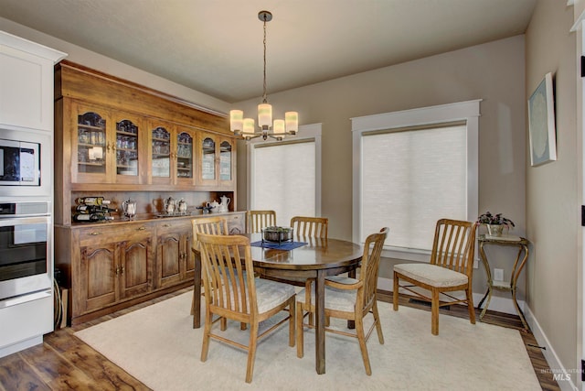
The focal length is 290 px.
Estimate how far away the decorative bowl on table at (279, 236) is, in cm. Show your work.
Edges: (262, 233), (293, 236)
Physical size: about 29.6 cm
Size in the image = sqrt((293 - 262)^2 + (236 - 233)^2) = 31 px
Distance = focal length * physical size / size in the image = 290 * 29.6 / 31 = 276.9 cm
